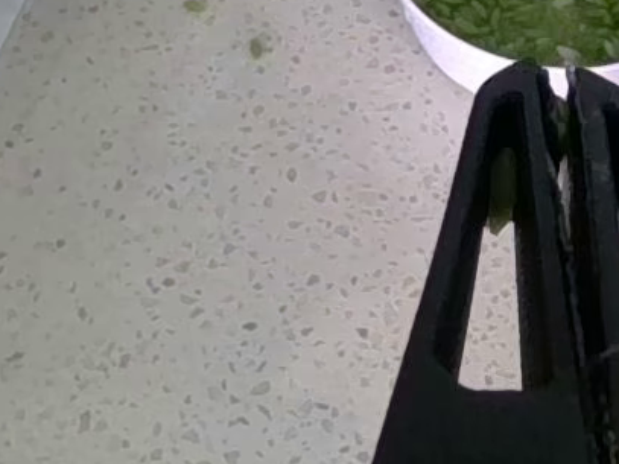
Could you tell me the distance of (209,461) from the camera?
12.47 inches

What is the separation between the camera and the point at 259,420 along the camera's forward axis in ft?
1.05

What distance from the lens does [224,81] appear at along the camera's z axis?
0.37m

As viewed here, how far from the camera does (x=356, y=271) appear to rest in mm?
334

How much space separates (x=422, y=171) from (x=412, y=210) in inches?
0.61

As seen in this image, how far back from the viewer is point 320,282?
1.099ft

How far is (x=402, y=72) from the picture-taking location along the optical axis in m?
0.36

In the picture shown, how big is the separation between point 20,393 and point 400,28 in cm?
18.3

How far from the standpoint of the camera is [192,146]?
0.36 m

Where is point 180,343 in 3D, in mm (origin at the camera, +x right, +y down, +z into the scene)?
(-40, 35, 334)

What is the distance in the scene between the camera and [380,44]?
37.0 cm

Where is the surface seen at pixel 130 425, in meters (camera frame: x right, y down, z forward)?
(-0.054, 0.059, 0.326)

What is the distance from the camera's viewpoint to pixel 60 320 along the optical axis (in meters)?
0.34

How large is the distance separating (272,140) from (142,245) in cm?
5.8

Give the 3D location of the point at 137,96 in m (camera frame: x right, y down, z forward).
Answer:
(-0.062, -0.051, 0.376)
